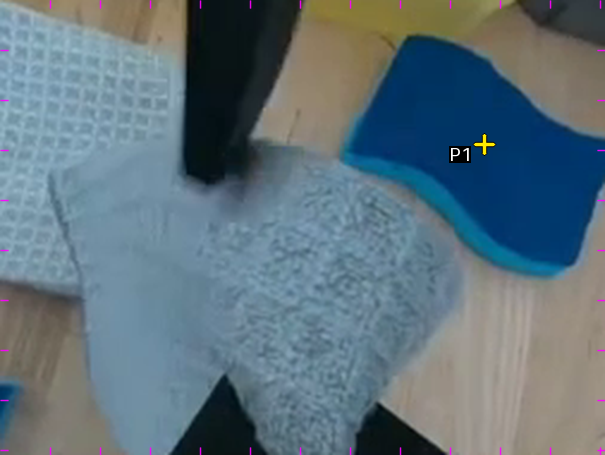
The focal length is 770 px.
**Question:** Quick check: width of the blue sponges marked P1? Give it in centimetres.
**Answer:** 6.3

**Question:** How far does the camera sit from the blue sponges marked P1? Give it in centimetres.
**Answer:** 31.9

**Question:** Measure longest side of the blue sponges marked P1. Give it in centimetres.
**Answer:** 10.4

